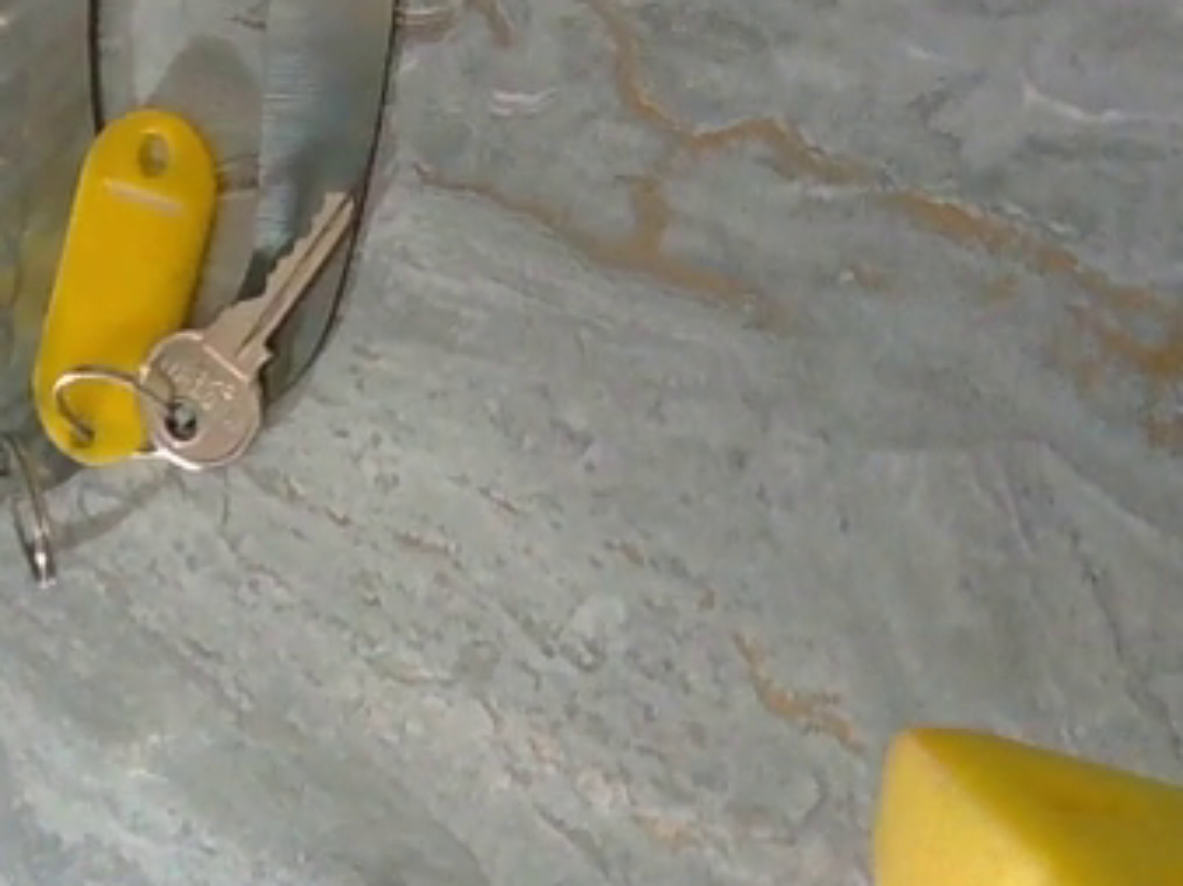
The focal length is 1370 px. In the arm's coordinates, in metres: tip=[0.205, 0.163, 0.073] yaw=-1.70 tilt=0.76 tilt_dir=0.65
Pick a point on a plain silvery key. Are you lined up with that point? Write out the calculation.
Plain silvery key: pixel (201, 400)
Going straight down, the gripper lands at: (741, 657)
Offset right in the image ≈ -0.069 m
Offset up in the image ≈ 0.028 m
Image right, in the arm's axes = (cos(yaw), sin(yaw)) = (cos(-1.70), sin(-1.70)) = (-0.129, -0.992)
Image up, in the arm's axes = (-sin(yaw), cos(yaw)) = (0.992, -0.129)
Move = offset right × image right + offset up × image up = -0.069 × (-0.129, -0.992) + 0.028 × (0.992, -0.129) = (0.037, 0.065) m
New position = tip + move = (0.205, 0.163) + (0.037, 0.065) = (0.242, 0.228) m
Distance to move = √(0.037² + 0.065²) = 0.075 m
Lined up (within 0.02 m)? 0.075 ≥ 0.02, so no
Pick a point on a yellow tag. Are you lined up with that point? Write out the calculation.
Yellow tag: pixel (145, 201)
Going straight down, the gripper lands at: (741, 657)
Offset right in the image ≈ -0.079 m
Offset up in the image ≈ 0.055 m
Image right, in the arm's axes = (cos(yaw), sin(yaw)) = (cos(-1.70), sin(-1.70)) = (-0.129, -0.992)
Image up, in the arm's axes = (-sin(yaw), cos(yaw)) = (0.992, -0.129)
Move = offset right × image right + offset up × image up = -0.079 × (-0.129, -0.992) + 0.055 × (0.992, -0.129) = (0.065, 0.071) m
New position = tip + move = (0.205, 0.163) + (0.065, 0.071) = (0.270, 0.234) m
Distance to move = √(0.065² + 0.071²) = 0.096 m
Lined up (within 0.02 m)? 0.096 ≥ 0.02, so no
